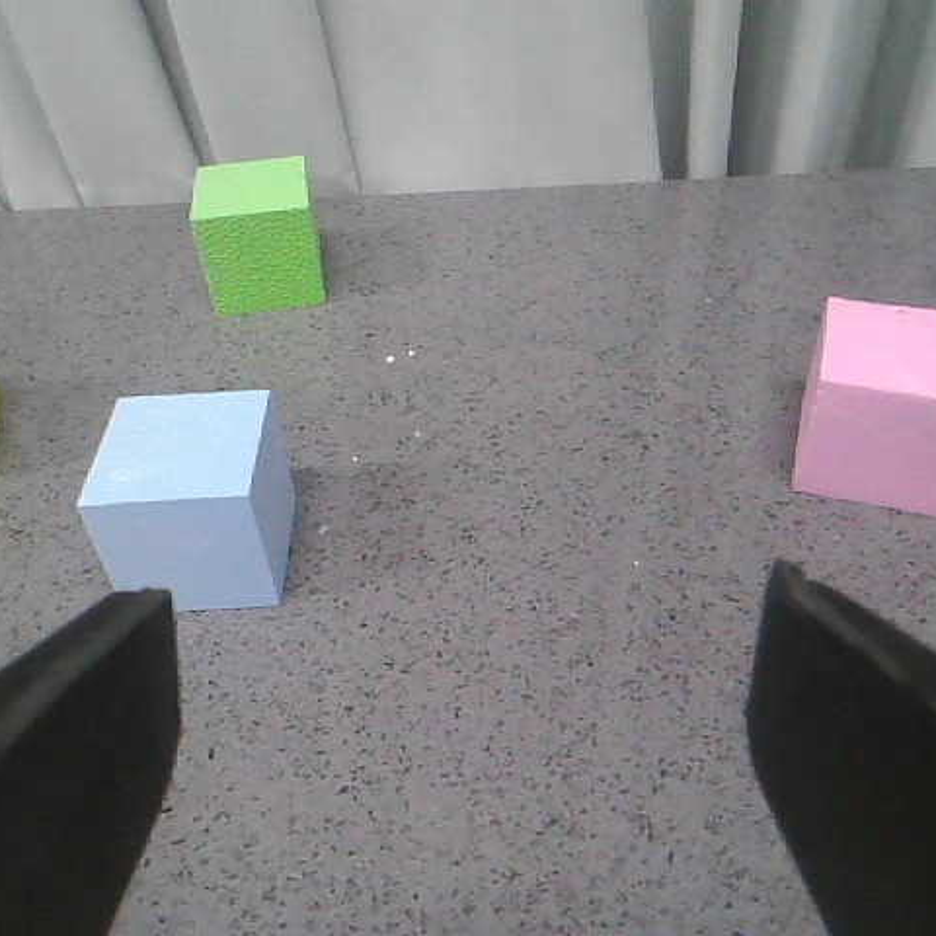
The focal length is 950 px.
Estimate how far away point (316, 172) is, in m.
0.622
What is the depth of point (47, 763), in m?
0.078
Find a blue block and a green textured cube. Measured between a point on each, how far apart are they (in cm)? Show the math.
Blue block: at (188, 496), depth ≈ 33.4 cm
Green textured cube: at (252, 219), depth ≈ 49.6 cm
Gap across the image ≈ 13.2 cm
Depth gap = 49.6 - 33.4 = 16.2 cm
Straight-line distance = sqrt(gap across the image^2 + depth gap^2) = sqrt(13.2^2 + 16.2^2) = 20.9 cm
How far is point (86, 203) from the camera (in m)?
0.640
